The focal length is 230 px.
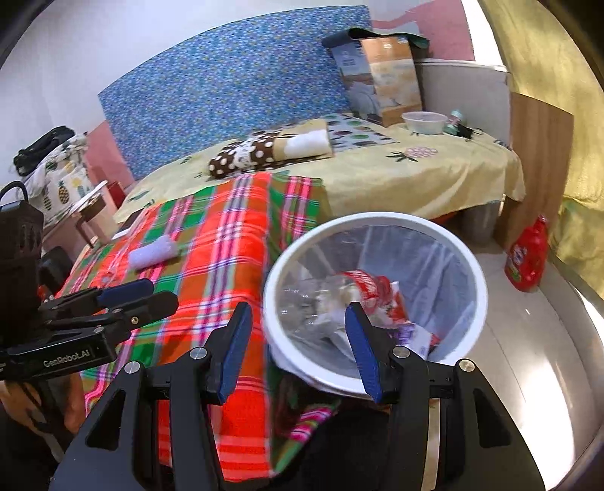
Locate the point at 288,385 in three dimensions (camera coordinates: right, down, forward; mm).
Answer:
(-8, 152, 232)

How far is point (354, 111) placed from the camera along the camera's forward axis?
125.3 centimetres

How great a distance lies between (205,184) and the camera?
2.835 feet

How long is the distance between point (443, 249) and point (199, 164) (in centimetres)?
124.8

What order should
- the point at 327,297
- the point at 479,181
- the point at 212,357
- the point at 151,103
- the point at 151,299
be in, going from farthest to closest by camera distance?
the point at 151,103 → the point at 479,181 → the point at 327,297 → the point at 151,299 → the point at 212,357

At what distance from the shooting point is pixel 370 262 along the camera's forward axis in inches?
13.65

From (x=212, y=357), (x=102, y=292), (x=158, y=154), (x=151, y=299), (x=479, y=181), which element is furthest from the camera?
(x=158, y=154)

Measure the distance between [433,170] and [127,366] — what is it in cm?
75.2

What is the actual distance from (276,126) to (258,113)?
0.486 ft

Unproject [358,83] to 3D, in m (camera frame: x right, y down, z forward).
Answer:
(0.342, -0.908, 0.990)

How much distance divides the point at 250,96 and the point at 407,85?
3.053 feet

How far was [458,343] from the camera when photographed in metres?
0.150

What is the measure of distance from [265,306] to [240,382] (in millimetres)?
84

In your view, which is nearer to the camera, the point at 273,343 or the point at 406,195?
the point at 273,343

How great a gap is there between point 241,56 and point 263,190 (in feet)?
4.001

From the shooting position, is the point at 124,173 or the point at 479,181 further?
the point at 124,173

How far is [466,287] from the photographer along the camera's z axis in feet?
0.680

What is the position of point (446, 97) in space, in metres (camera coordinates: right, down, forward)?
(0.759, -0.769, 0.789)

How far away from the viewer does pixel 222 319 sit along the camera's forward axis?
0.230 metres

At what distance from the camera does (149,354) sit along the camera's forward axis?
0.206 meters

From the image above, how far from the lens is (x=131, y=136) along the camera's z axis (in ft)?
3.949

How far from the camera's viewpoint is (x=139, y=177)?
4.597ft

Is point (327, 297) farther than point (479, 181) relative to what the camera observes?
No
